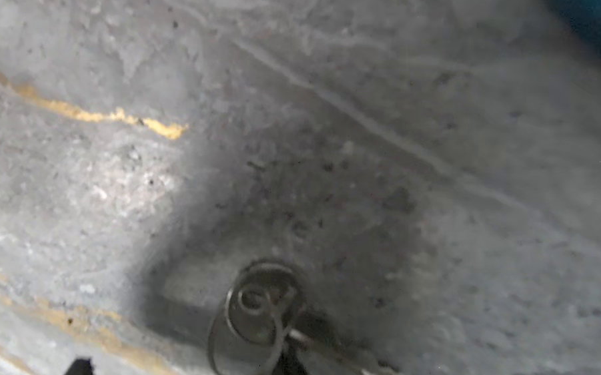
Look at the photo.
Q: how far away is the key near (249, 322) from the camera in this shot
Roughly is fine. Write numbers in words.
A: eleven centimetres
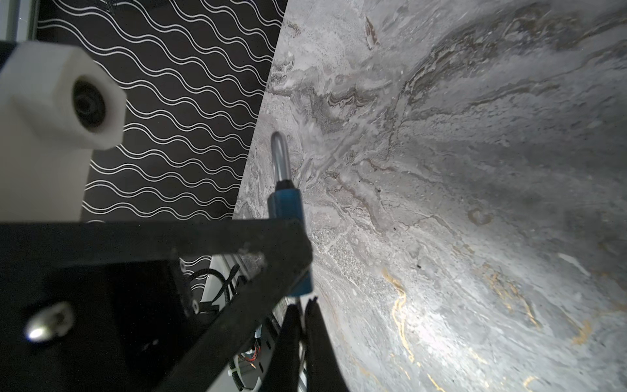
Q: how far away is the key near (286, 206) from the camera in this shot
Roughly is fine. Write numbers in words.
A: eight centimetres
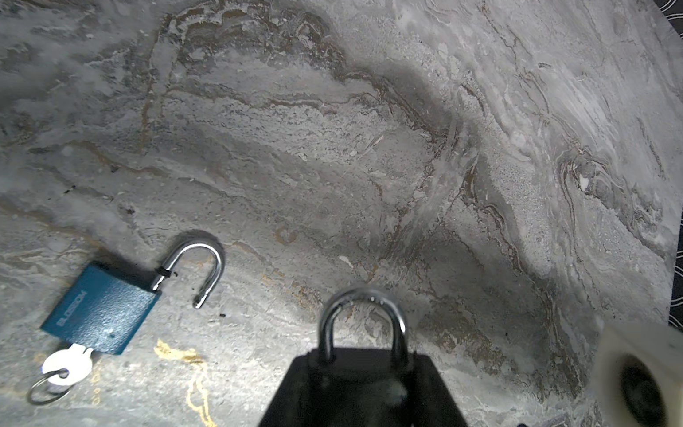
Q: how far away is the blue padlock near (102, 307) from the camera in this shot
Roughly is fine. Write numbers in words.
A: seventeen centimetres
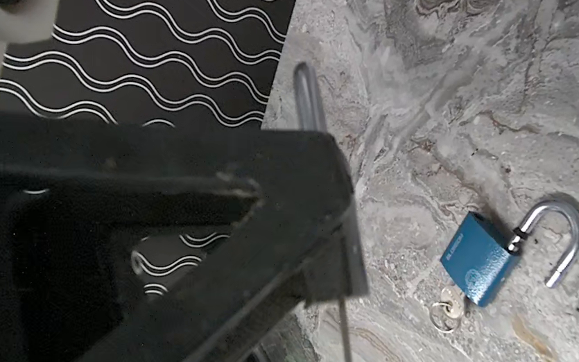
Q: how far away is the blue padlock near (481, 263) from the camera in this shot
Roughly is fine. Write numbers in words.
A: twenty-four centimetres
